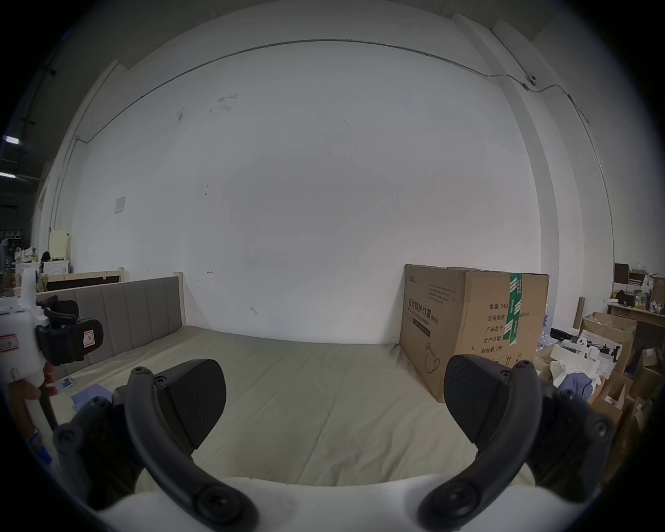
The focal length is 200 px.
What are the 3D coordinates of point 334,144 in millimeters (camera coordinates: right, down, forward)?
(15, -786, 1117)

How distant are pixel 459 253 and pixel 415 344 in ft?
2.23

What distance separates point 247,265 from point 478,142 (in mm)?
1953

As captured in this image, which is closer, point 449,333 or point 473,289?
point 473,289

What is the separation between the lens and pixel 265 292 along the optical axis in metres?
1.16

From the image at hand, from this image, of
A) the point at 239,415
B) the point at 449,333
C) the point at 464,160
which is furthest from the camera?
the point at 464,160

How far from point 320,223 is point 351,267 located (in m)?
0.32

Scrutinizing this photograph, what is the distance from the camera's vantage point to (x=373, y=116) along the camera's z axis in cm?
110.0

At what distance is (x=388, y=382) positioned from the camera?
71.4 centimetres

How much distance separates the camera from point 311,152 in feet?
3.69

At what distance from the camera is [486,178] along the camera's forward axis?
1079 millimetres

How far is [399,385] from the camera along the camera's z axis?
689 mm

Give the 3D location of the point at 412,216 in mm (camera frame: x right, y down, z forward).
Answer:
(494, -308, 1120)

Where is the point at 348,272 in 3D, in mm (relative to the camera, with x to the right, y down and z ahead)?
(99, 35, 1146)

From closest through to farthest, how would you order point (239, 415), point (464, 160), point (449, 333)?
point (239, 415)
point (449, 333)
point (464, 160)

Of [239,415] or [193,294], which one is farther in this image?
[193,294]

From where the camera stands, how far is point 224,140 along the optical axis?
3.706ft

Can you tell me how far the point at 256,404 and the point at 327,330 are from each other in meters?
0.67

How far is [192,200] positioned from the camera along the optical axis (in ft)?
3.76

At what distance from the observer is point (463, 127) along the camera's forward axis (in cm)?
106.7

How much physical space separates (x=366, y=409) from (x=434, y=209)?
1151mm

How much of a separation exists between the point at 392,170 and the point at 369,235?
449 millimetres
